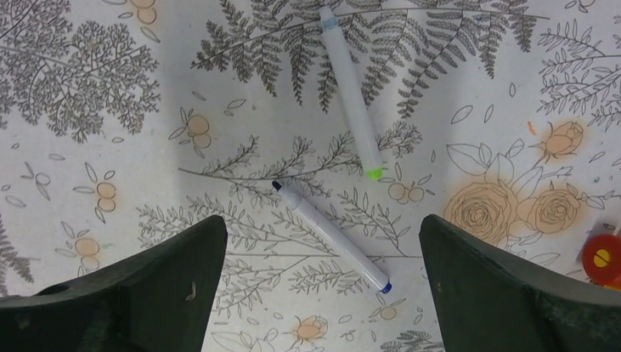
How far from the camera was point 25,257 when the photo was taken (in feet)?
0.673

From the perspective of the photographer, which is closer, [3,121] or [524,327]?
[524,327]

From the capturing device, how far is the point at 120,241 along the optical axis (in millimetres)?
201

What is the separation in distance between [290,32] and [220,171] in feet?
0.247

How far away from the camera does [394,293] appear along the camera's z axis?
8.27 inches

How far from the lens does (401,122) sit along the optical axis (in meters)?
0.179

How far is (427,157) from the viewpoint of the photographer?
18.4 cm

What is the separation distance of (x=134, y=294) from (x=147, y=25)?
13.1cm

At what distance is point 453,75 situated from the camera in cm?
17.2

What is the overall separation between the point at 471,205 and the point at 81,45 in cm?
20.6

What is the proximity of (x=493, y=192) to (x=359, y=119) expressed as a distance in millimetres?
83

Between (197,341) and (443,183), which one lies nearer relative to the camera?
(197,341)

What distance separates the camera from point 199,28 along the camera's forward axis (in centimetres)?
16.7

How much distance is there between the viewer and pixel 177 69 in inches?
6.79

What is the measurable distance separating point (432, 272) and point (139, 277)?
9.9 centimetres

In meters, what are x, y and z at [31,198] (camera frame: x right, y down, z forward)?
(-0.145, 0.012, 0.194)

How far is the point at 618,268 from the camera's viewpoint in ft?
0.589

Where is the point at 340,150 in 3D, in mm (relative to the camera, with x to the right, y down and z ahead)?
(15, -13, 184)

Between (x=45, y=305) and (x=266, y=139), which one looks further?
(x=266, y=139)

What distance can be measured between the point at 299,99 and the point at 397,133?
0.051 metres

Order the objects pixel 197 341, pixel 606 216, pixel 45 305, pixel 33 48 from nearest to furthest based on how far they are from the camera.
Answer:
pixel 45 305 < pixel 197 341 < pixel 33 48 < pixel 606 216

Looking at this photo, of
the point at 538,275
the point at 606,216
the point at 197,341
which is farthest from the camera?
the point at 606,216

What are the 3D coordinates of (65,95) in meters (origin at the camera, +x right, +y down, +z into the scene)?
(-0.116, -0.038, 0.177)
